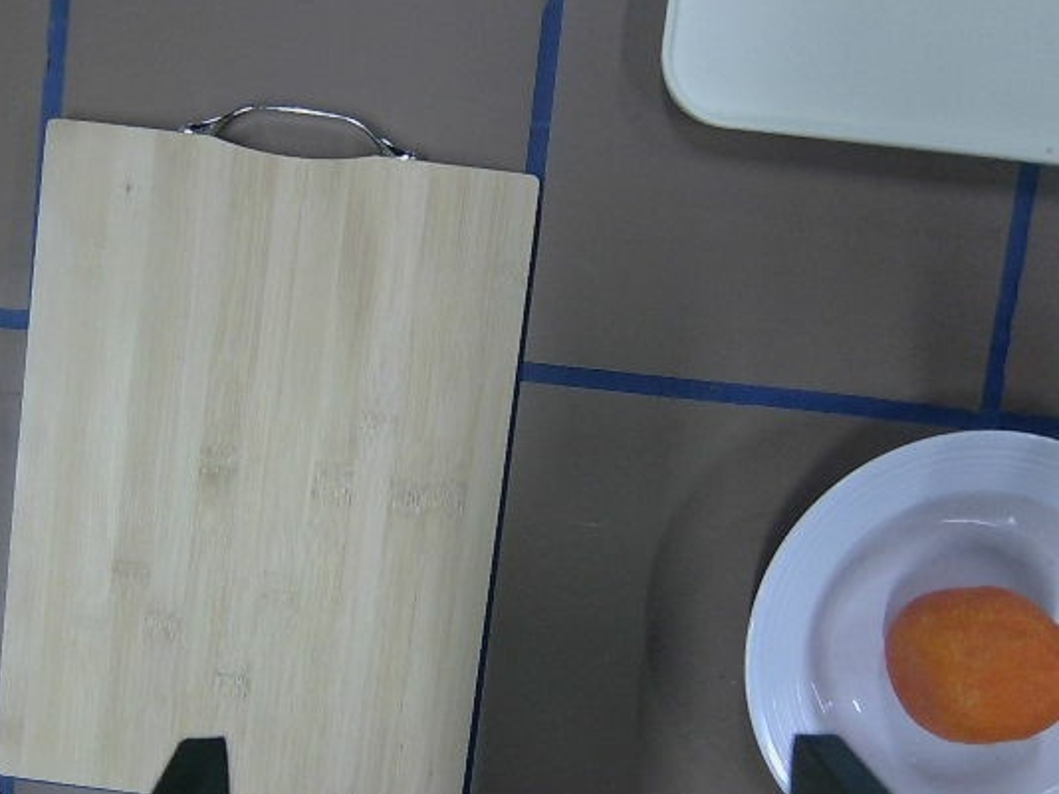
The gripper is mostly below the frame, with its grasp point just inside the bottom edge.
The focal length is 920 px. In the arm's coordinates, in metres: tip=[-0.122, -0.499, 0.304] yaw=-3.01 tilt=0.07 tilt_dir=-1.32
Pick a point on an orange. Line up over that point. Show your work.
Orange: pixel (972, 654)
Where the gripper would land: (465, 519)
Gap right in the image ≈ 0.223 m
Gap up in the image ≈ -0.056 m
Image right, in the arm's axes = (cos(yaw), sin(yaw)) = (cos(-3.01), sin(-3.01)) = (-0.991, -0.131)
Image up, in the arm's axes = (-sin(yaw), cos(yaw)) = (0.131, -0.991)
Move = gap right × image right + gap up × image up = 0.223 × (-0.991, -0.131) + (-0.056) × (0.131, -0.991) = (-0.228, 0.026) m
New position = tip + move = (-0.122, -0.499) + (-0.228, 0.026) = (-0.350, -0.473) m
Distance to move = √((-0.228)² + 0.026²) = 0.229 m
Lined up before moving (within 0.02 m)? 0.229 ≥ 0.02, so no
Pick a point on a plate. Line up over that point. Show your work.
Plate: pixel (960, 507)
Where the gripper would land: (465, 519)
Gap right in the image ≈ 0.241 m
Gap up in the image ≈ 0.003 m
Image right, in the arm's axes = (cos(yaw), sin(yaw)) = (cos(-3.01), sin(-3.01)) = (-0.991, -0.131)
Image up, in the arm's axes = (-sin(yaw), cos(yaw)) = (0.131, -0.991)
Move = gap right × image right + gap up × image up = 0.241 × (-0.991, -0.131) + 0.003 × (0.131, -0.991) = (-0.238, -0.035) m
New position = tip + move = (-0.122, -0.499) + (-0.238, -0.035) = (-0.360, -0.534) m
Distance to move = √((-0.238)² + (-0.035)²) = 0.241 m
Lined up before moving (within 0.02 m)? 0.241 ≥ 0.02, so no
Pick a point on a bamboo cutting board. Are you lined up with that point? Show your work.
Bamboo cutting board: pixel (272, 338)
Where the gripper would land: (465, 519)
Gap right in the image ≈ -0.094 m
Gap up in the image ≈ 0.092 m
Image right, in the arm's axes = (cos(yaw), sin(yaw)) = (cos(-3.01), sin(-3.01)) = (-0.991, -0.131)
Image up, in the arm's axes = (-sin(yaw), cos(yaw)) = (0.131, -0.991)
Move = gap right × image right + gap up × image up = -0.094 × (-0.991, -0.131) + 0.092 × (0.131, -0.991) = (0.105, -0.079) m
New position = tip + move = (-0.122, -0.499) + (0.105, -0.079) = (-0.017, -0.578) m
Distance to move = √(0.105² + (-0.079)²) = 0.131 m
Lined up (within 0.02 m)? 0.131 ≥ 0.02, so no
